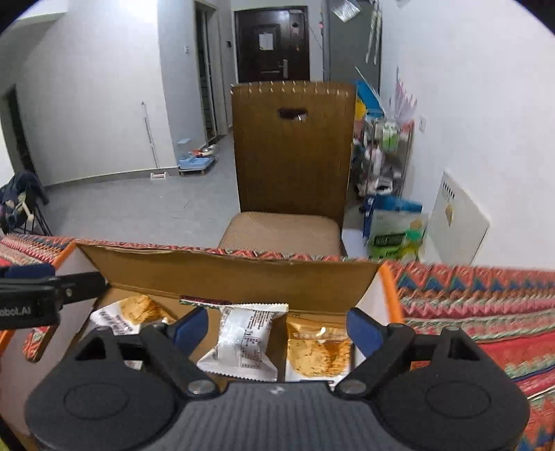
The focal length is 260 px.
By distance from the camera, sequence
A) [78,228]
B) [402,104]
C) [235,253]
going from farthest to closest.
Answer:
[78,228] > [402,104] > [235,253]

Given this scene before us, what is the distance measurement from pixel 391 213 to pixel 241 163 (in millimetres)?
786

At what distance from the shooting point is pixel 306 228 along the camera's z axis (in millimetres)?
809

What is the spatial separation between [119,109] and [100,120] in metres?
0.309

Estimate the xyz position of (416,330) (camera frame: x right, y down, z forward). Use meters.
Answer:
(0.131, 0.076, 0.214)

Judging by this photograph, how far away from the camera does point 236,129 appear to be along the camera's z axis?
0.752 metres

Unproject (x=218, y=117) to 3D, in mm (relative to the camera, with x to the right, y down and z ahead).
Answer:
(-863, -1898, 3279)

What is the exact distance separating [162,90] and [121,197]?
1.101 meters

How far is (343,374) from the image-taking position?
0.172 meters

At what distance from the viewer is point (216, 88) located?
9.966 ft

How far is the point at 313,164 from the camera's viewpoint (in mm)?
778

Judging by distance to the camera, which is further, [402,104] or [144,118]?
[144,118]

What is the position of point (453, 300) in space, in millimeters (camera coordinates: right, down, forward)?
(193, 56, 236)

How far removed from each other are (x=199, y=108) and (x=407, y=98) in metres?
2.320

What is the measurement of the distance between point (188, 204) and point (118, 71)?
64.83 inches

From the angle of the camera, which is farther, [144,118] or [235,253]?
[144,118]

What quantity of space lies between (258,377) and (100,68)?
304.0cm

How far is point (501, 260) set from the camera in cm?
56.7

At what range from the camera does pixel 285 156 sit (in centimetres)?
78.0

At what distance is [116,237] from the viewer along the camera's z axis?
1673 mm

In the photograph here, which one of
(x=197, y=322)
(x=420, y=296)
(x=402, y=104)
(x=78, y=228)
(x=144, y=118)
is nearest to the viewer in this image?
(x=197, y=322)

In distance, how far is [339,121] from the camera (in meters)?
0.695

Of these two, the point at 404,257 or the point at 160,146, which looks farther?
the point at 160,146
